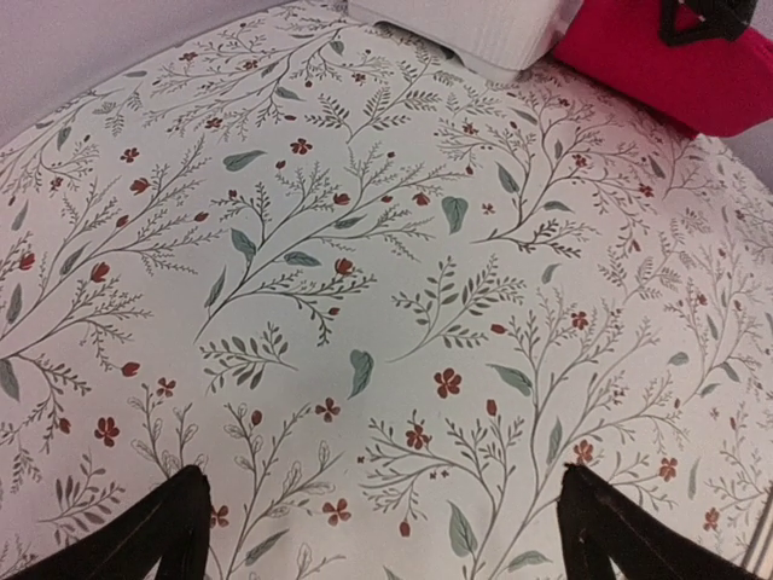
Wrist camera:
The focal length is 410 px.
Along the gripper's pointing direction, how far is the fingertip plane from the pink fabric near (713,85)? Reply in plain English.
Answer:
The gripper's remaining advance to be level with the pink fabric is 273 millimeters.
The gripper should point straight at the pink fabric. How far must it move in each in-plane direction? Reply in plain English.
Answer:
The in-plane displacement between the gripper axis and the pink fabric amounts to 319 millimeters to the right and 143 millimeters up.
